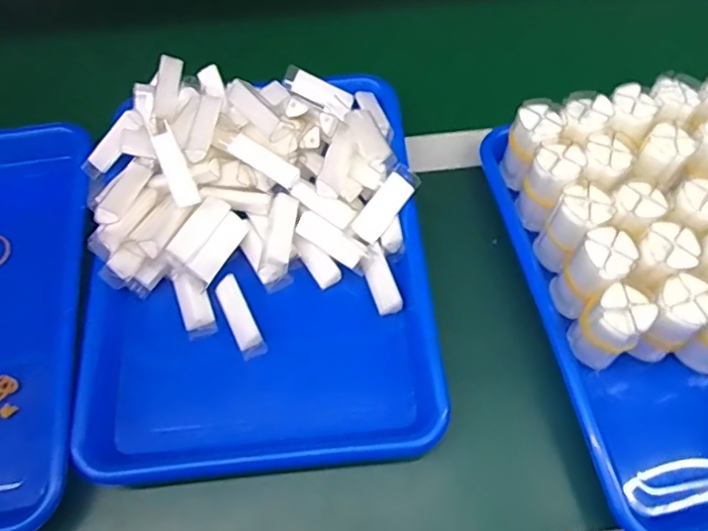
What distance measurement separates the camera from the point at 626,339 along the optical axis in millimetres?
355

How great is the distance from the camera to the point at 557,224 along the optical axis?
40.5 centimetres

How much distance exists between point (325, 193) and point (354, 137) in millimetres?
63

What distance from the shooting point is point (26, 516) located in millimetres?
356

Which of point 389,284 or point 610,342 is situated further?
point 389,284

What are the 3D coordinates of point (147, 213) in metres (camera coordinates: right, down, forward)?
(-0.158, -0.040, 0.434)

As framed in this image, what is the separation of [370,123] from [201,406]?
25.9 cm

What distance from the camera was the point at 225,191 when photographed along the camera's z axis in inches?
17.61

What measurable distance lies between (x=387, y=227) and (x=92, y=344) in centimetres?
23.2

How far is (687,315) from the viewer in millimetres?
353

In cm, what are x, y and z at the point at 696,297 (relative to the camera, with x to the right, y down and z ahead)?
(21.6, 2.0, 35.8)

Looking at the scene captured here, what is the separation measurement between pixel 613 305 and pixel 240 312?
10.11 inches

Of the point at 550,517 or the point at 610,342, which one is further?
the point at 550,517

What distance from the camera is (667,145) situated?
1.349 ft

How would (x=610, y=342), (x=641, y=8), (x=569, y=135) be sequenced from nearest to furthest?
(x=610, y=342), (x=569, y=135), (x=641, y=8)

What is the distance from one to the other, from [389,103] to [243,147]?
14.7 cm

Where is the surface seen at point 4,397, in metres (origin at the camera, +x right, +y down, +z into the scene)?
(-0.247, 0.093, 0.401)

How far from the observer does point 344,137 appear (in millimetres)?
458

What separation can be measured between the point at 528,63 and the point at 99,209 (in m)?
0.52

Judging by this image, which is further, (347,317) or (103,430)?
(347,317)

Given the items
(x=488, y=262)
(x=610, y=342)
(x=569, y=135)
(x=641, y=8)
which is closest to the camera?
(x=610, y=342)

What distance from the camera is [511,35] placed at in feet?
2.22

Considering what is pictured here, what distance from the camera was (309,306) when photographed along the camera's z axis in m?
0.44
